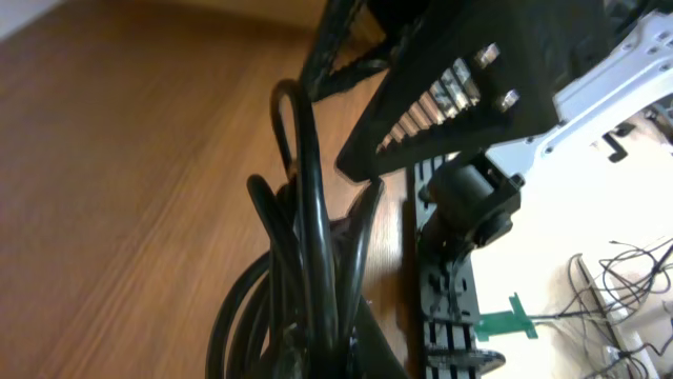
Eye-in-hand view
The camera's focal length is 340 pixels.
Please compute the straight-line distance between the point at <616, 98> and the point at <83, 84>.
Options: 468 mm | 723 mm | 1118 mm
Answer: 723 mm
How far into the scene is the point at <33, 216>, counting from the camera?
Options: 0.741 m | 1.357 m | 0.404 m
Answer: 0.404 m
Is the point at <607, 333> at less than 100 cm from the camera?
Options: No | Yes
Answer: No
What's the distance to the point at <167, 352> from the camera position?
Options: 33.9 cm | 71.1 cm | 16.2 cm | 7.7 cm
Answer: 33.9 cm
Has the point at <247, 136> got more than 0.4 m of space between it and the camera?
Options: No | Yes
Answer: Yes
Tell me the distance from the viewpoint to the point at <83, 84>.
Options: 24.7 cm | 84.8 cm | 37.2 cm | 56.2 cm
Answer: 56.2 cm
